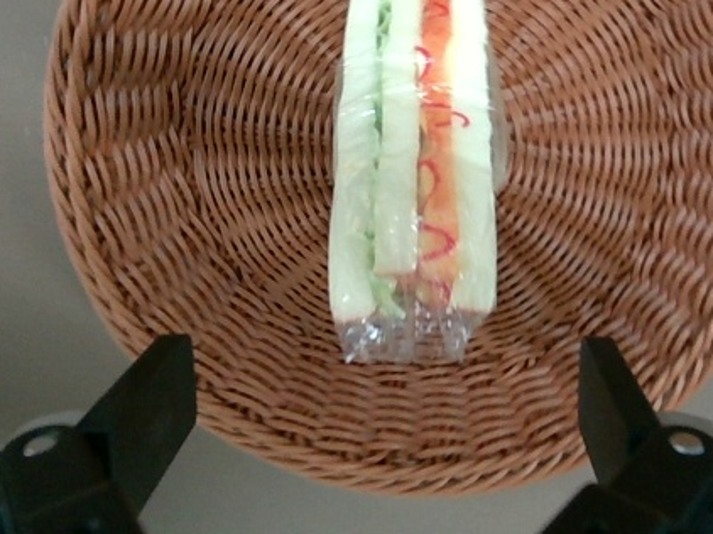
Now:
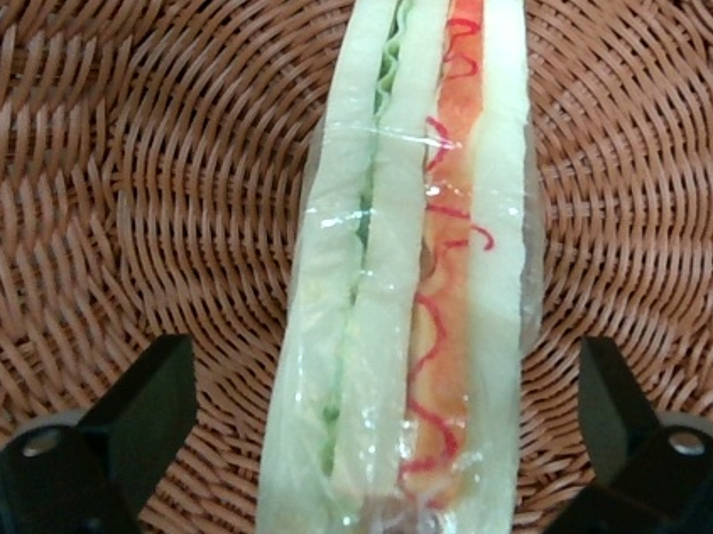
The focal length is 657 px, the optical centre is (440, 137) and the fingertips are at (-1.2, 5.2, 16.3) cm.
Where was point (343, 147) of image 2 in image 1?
[358, 73]
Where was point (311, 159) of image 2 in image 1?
[337, 88]
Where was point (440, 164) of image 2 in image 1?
[426, 75]
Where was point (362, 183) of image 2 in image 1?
[374, 93]
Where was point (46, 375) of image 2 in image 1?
[159, 289]
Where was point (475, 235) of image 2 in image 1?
[455, 118]
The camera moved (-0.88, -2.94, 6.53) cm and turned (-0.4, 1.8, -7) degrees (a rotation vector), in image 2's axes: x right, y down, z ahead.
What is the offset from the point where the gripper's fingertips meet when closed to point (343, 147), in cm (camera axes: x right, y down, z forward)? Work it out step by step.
Same point in image 1: (358, 73)
Lens distortion: small
Without the rotation = (358, 73) rotated by (0.4, -1.8, 7) degrees = (346, 57)
Disparity in y = 57 − 147 = -90 px
Pixels from centre = 57 − 137 = -80 px
Depth = (focal length × move down − pixels from centre × move ahead) ÷ disparity = (657 × (-2.94) − (-80) × 6.53) ÷ (-90) = (-1931.58 − (-522.4)) ÷ (-90) = -1409.18 ÷ (-90) = 15.7 cm
Right of the camera = (x − centre x) × depth ÷ focal length = (343 − 440) × 15.7 ÷ 657 = -2.3 cm
Down from the camera = (y − centre y) × depth ÷ focal length = (147 − 137) × 15.7 ÷ 657 = 0.2 cm
Offset = (right, down, depth) − fingertips = (-2.3, 0.2, 15.7) − (-1.2, 5.2, 16.3) = (-1.1, -5.0, -0.6) cm
Between the fingers? no
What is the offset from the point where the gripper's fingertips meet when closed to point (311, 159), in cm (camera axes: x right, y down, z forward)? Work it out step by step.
Same point in image 1: (337, 88)
Lens distortion: small
Without the rotation = (337, 88) rotated by (0.4, -1.8, 7) degrees = (323, 70)
Disparity in y = 70 − 159 = -89 px
Pixels from centre = 70 − 137 = -67 px
Depth = (focal length × move down − pixels from centre × move ahead) ÷ disparity = (657 × (-2.94) − (-67) × 6.53) ÷ (-89) = (-1931.58 − (-437.51)) ÷ (-89) = -1494.07 ÷ (-89) = 16.8 cm
Right of the camera = (x − centre x) × depth ÷ focal length = (311 − 440) × 16.8 ÷ 657 = -3.3 cm
Down from the camera = (y − centre y) × depth ÷ focal length = (159 − 137) × 16.8 ÷ 657 = 0.6 cm
Offset = (right, down, depth) − fingertips = (-3.3, 0.6, 16.8) − (-1.2, 5.2, 16.3) = (-2.1, -4.6, 0.5) cm
Between the fingers? no
